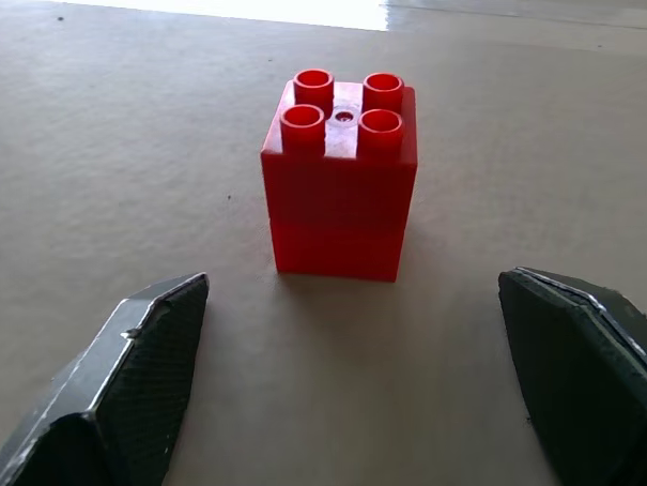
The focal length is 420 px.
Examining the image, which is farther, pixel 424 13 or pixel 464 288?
pixel 424 13

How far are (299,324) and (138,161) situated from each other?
0.082 meters

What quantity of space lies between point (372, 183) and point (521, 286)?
37 mm

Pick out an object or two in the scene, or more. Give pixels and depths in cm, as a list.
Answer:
- red cube [342, 176]: 8.8 cm

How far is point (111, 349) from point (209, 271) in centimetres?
4.7

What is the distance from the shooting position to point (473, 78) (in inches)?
6.80

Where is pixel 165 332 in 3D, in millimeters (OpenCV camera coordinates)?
(-29, 16, 76)

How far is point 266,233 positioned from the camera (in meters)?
0.119

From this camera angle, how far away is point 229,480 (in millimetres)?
78

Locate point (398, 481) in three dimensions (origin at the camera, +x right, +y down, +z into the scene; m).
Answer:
(0.014, 0.044, 0.078)

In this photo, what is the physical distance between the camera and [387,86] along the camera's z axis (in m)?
0.094

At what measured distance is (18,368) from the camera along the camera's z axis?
9.2 centimetres

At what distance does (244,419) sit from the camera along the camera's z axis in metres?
0.086

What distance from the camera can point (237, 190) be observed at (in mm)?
130

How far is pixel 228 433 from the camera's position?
0.084 metres
